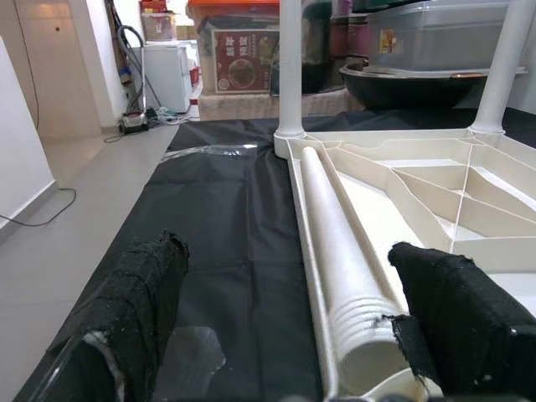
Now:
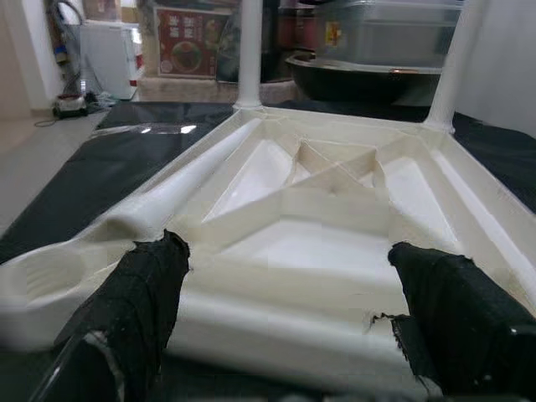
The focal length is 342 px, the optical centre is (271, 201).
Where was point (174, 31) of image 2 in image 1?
[230, 50]
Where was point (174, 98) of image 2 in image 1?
[231, 113]
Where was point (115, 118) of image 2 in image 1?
[181, 140]
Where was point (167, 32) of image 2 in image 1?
[224, 52]
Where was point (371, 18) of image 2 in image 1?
[429, 24]
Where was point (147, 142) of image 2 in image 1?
[214, 164]
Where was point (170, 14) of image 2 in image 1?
[226, 35]
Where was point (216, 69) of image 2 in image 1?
[270, 83]
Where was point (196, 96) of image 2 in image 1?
[251, 110]
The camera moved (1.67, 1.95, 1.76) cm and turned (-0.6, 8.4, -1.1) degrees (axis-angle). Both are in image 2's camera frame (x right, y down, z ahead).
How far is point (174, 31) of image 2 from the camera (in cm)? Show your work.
Same point in image 1: (230, 50)
Lens distortion: small
With the camera's turn undone = (230, 50) rotated by (0.6, -8.4, 1.1) degrees = (181, 40)
Disparity in y = 40 - 31 = 9 px, too small to triangulate
Estimated depth ≈ 102.0 cm
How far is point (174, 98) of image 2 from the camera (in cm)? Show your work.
Same point in image 1: (231, 113)
Lens distortion: small
With the camera's turn undone = (231, 113) rotated by (0.6, -8.4, 1.1) degrees = (181, 105)
Disparity in x = 181 - 174 = 7 px, too small to triangulate
Estimated depth ≈ 107.0 cm
